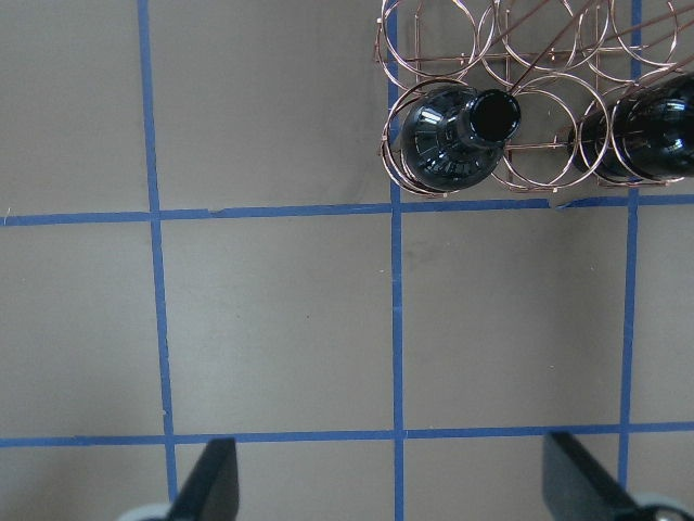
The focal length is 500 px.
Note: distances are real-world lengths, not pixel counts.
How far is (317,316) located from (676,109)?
354 mm

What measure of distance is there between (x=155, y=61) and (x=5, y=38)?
15.1cm

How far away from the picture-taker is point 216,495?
12.2 cm

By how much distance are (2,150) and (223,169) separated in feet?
0.74

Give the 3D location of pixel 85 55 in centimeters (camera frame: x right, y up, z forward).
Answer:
(-26.5, 19.9, 49.3)

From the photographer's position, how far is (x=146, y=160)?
0.50 m

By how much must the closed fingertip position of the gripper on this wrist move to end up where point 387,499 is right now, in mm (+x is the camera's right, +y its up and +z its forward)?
(26, -203, 384)

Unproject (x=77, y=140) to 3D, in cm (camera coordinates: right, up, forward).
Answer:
(-27.7, 11.7, 50.2)

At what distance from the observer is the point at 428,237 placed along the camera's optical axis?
0.51m

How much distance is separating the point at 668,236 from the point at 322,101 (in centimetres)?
37.5

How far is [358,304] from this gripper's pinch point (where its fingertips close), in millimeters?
359

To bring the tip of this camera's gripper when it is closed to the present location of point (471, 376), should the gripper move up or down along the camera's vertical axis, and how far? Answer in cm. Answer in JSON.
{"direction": "down", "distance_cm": 6.5}

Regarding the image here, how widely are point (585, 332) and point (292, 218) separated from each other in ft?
1.06

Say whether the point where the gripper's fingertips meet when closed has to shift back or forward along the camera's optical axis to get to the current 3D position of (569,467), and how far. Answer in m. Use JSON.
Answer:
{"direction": "back", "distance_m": 0.032}

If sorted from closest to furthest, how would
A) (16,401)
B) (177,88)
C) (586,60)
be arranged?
(586,60) → (177,88) → (16,401)

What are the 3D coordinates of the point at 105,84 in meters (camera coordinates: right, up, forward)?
(-0.246, 0.172, 0.496)

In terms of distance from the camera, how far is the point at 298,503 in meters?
0.55

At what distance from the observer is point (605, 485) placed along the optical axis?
0.11 meters

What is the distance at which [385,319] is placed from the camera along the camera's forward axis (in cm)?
52.0

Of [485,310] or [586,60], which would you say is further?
[485,310]

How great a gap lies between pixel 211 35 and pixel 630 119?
38.2cm

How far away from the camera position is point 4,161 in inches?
19.90

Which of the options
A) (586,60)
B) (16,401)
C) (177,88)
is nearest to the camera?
(586,60)

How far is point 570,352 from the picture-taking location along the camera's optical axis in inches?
20.56

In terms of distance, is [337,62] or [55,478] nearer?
[337,62]

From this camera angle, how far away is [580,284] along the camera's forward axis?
514 mm
